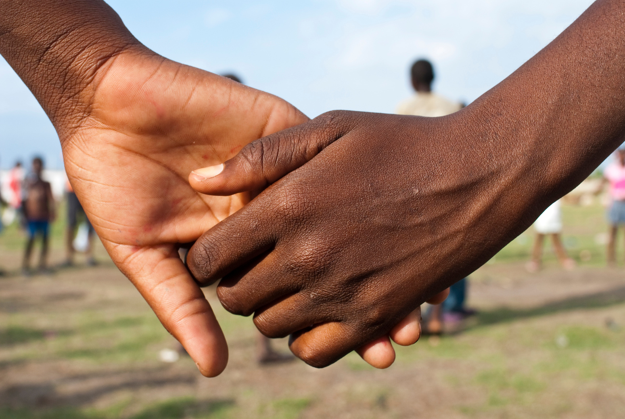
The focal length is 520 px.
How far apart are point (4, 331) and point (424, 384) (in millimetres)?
4783

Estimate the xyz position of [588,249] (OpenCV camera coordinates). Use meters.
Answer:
(6.19, 0.91, 11.71)

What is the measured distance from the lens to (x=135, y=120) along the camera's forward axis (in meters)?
1.76

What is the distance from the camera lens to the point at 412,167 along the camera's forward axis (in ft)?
5.15

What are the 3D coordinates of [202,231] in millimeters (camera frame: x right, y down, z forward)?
(-401, 79, 1896)

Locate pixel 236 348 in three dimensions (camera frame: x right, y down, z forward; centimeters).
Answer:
(-80, 145, 545)

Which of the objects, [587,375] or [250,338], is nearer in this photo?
[587,375]

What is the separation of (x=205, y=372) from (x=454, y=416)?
2792 mm

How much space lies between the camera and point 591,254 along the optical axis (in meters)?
11.1

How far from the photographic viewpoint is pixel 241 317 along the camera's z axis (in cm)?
660

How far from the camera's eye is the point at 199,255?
1.68 meters

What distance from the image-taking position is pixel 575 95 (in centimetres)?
152

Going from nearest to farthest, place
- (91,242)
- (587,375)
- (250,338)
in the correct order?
(587,375) < (250,338) < (91,242)

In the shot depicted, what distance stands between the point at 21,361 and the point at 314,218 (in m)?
4.74

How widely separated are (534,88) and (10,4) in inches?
63.5

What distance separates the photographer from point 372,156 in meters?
1.57

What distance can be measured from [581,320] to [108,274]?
8.12 meters

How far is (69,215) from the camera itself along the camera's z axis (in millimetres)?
10508

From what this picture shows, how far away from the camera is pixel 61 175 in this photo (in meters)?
31.0

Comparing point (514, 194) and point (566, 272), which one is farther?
point (566, 272)

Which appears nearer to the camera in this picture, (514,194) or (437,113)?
(514,194)

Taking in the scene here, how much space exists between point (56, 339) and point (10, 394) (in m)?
1.57

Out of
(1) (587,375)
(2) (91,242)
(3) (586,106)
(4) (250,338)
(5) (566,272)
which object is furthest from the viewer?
(2) (91,242)
